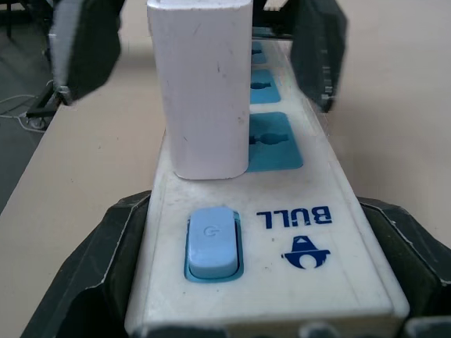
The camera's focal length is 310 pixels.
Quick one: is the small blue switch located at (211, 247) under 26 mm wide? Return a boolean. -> true
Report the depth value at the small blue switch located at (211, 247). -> Around 0.068 m.
